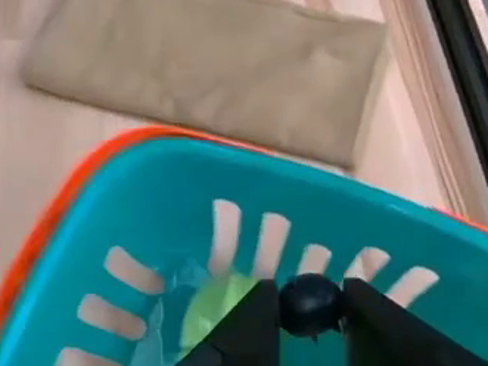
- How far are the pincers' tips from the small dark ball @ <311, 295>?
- I'd put it at 8 mm.
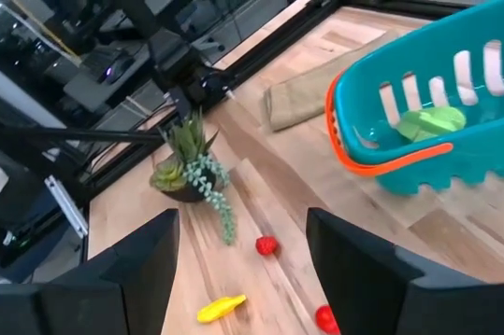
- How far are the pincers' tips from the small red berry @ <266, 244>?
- I'd put it at 268 mm.
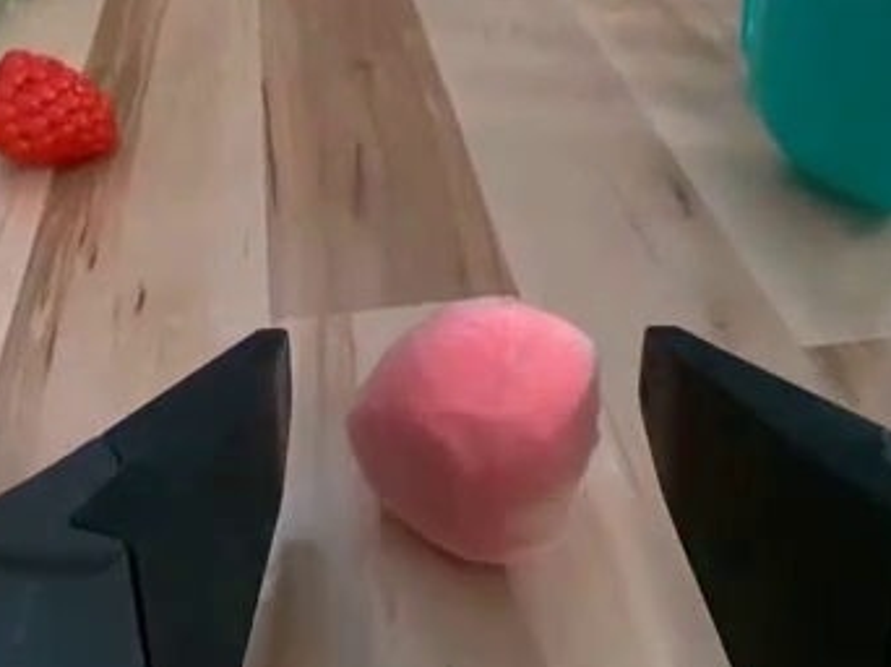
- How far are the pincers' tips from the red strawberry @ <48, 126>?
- I'd put it at 107 mm.
